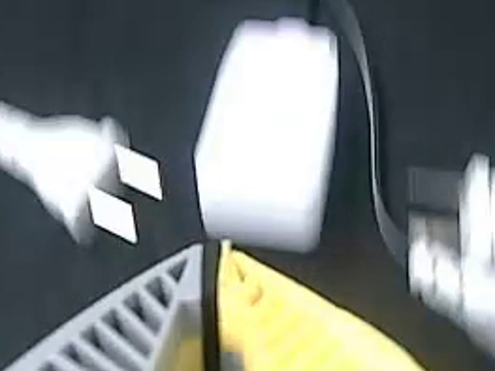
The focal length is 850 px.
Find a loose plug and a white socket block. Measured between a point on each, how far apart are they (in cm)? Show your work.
Loose plug: pixel (59, 170), depth ~ 21.3 cm
White socket block: pixel (271, 136), depth ~ 20.1 cm
Gap across the image ~ 5.3 cm
Depth gap = 21.3 - 20.1 = 1.2 cm
Straight-line distance = sqrt(gap across the image**2 + depth gap**2) = sqrt(5.3**2 + 1.2**2) = 5.4 cm
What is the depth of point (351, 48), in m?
0.237
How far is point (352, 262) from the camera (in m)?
0.207
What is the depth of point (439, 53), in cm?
23.5
